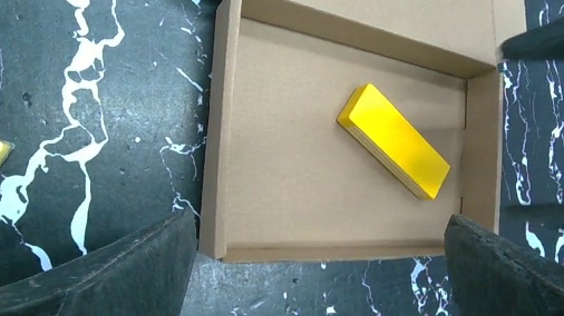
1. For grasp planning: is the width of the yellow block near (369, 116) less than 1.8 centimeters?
Nope.
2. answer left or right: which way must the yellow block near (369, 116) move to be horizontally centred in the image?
Left.
